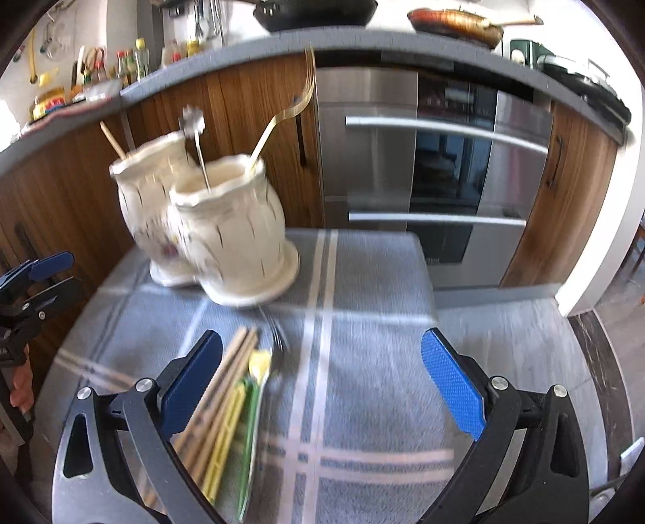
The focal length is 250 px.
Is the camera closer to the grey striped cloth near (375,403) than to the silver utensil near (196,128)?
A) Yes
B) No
A) Yes
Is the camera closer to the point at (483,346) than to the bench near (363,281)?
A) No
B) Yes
A) No
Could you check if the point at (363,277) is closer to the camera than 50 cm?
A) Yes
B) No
A) Yes
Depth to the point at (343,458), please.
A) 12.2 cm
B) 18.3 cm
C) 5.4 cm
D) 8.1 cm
A) 12.2 cm
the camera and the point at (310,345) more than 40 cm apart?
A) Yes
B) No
B) No
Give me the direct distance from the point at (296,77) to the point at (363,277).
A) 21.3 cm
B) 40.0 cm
B) 40.0 cm
